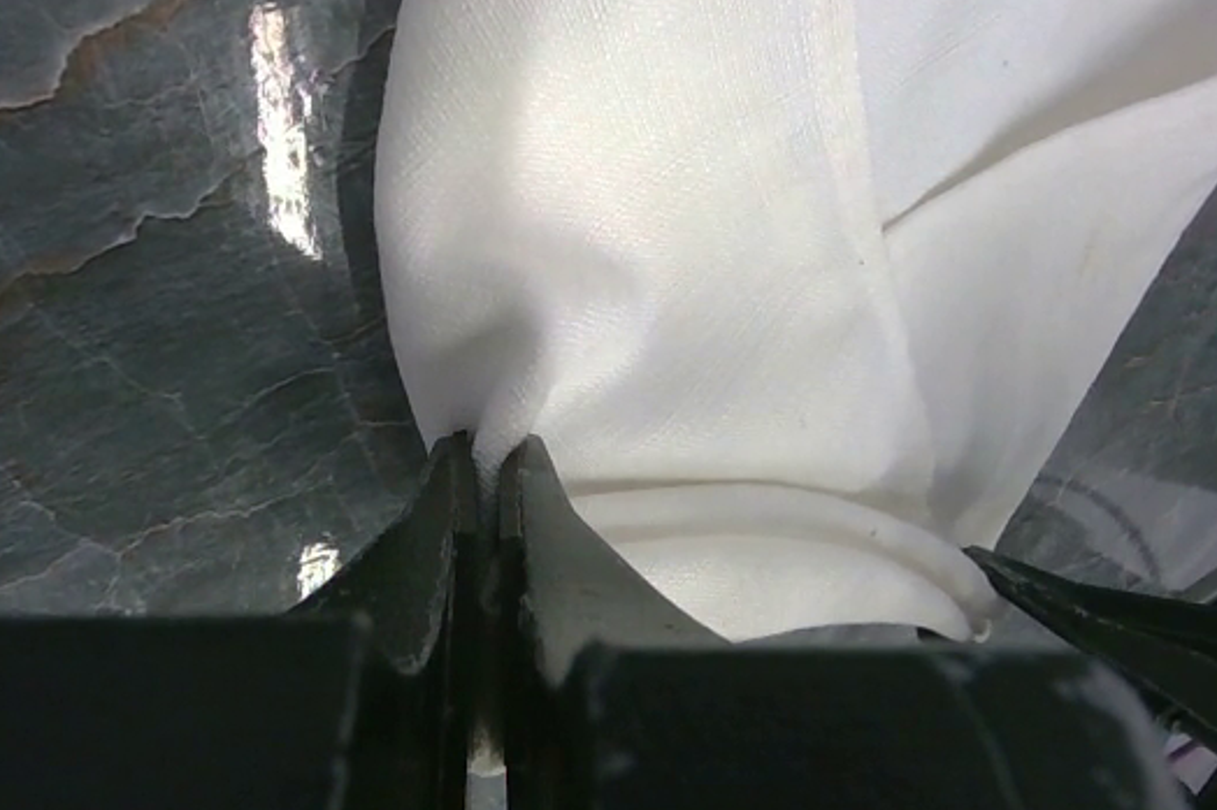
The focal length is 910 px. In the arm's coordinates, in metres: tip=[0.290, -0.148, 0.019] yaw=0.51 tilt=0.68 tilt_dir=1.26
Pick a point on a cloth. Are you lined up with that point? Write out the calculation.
Cloth: at (807, 119)
Spot straight below the gripper: (463, 429)
Offset right in the image ≈ 0.067 m
Offset up in the image ≈ 0.047 m
Image right, in the arm's axes = (cos(yaw), sin(yaw)) = (cos(0.51), sin(0.51)) = (0.873, 0.488)
Image up, in the arm's axes = (-sin(yaw), cos(yaw)) = (-0.488, 0.873)
Move = offset right · image right + offset up · image up = 0.067 · (0.873, 0.488) + 0.047 · (-0.488, 0.873) = (0.036, 0.074) m
Goal = tip + move = (0.290, -0.148) + (0.036, 0.074) = (0.326, -0.074) m
Length of the move = √(0.036² + 0.074²) = 0.082 m
Lined up (within 0.02 m)? 0.082 ≥ 0.02, so no
